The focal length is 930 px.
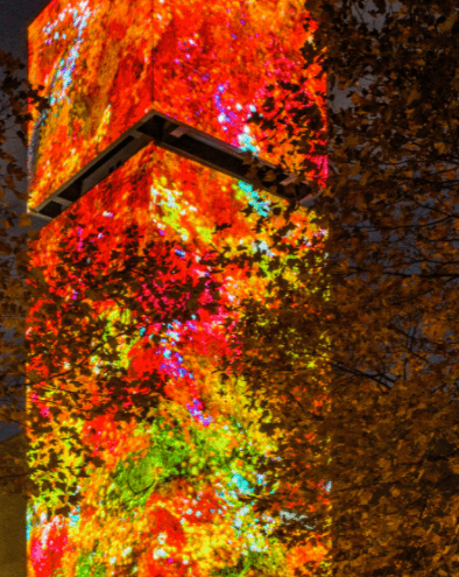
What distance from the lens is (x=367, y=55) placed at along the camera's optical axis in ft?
35.5

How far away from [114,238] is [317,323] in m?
9.49

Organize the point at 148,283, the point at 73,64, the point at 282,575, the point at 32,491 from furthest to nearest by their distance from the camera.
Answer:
the point at 73,64
the point at 282,575
the point at 148,283
the point at 32,491

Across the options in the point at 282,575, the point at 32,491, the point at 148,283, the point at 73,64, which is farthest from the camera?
the point at 73,64

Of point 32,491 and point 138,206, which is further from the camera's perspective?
point 138,206

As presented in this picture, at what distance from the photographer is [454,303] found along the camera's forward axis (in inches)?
439

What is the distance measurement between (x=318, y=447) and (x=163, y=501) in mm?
6477

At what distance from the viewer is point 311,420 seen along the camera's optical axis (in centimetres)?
1413

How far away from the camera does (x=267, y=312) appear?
1723 centimetres

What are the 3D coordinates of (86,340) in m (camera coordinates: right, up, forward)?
(-1.80, -0.66, 11.67)

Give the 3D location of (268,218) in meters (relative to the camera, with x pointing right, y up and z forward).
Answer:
(0.49, 0.88, 11.87)

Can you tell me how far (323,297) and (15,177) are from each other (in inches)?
245

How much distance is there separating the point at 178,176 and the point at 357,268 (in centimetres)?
1108

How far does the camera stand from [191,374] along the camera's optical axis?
20.7 metres

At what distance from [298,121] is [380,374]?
357cm

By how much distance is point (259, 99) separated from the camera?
24.2 meters

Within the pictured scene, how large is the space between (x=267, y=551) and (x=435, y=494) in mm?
9196

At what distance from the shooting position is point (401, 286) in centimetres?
1143

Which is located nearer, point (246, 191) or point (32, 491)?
point (32, 491)

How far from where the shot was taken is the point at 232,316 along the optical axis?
70.5 ft

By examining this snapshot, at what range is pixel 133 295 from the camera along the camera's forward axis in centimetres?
1982

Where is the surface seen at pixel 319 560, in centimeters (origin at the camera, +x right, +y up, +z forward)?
(206, -620, 2130)

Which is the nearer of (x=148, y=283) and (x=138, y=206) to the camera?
(x=148, y=283)
